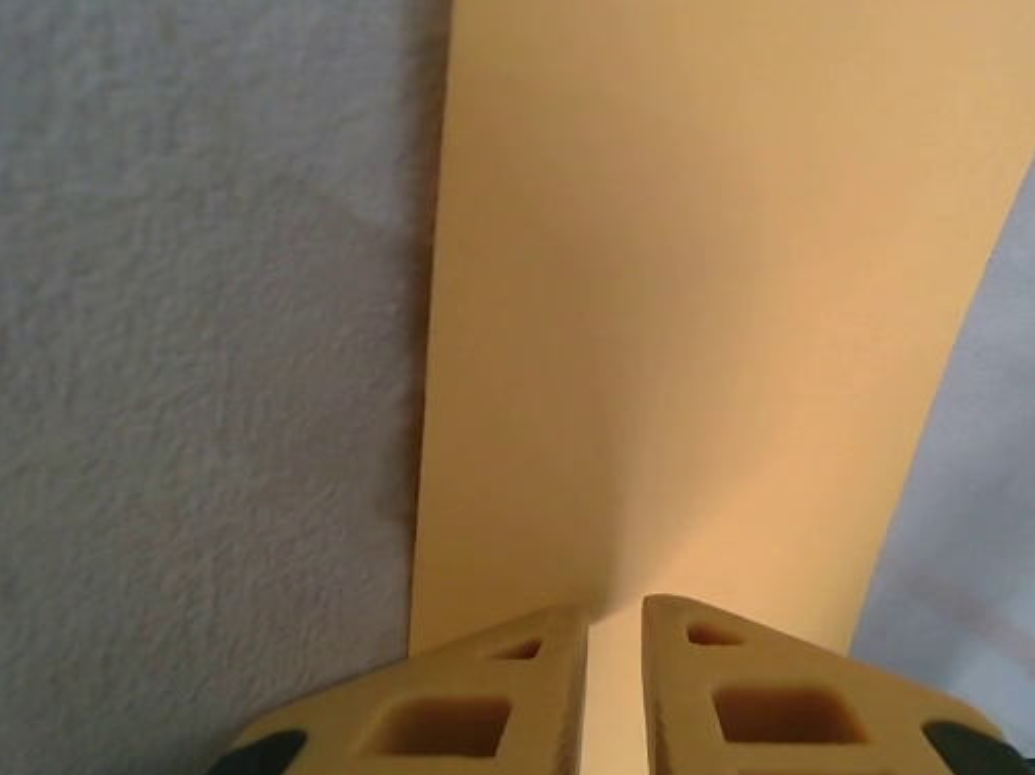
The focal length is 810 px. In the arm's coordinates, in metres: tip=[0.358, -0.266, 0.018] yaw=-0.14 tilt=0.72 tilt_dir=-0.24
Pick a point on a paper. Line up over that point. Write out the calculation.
Paper: at (745, 116)
Going straight down, the gripper lands at: (594, 622)
Error right in the picture: about 0.017 m
Error up in the picture: about 0.057 m
Picture right, in the arm's axes = (cos(yaw), sin(yaw)) = (cos(-0.14), sin(-0.14)) = (0.990, -0.140)
Picture up, in the arm's axes = (-sin(yaw), cos(yaw)) = (0.140, 0.990)
Move = error right * picture right + error up * picture up = 0.017 * (0.990, -0.140) + 0.057 * (0.140, 0.990) = (0.025, 0.054) m
New position = tip + move = (0.358, -0.266) + (0.025, 0.054) = (0.383, -0.212) m
Distance to move = sqrt(0.025^2 + 0.054^2) = 0.060 m
Lined up already (within 0.02 m)? 0.060 >= 0.02, so no
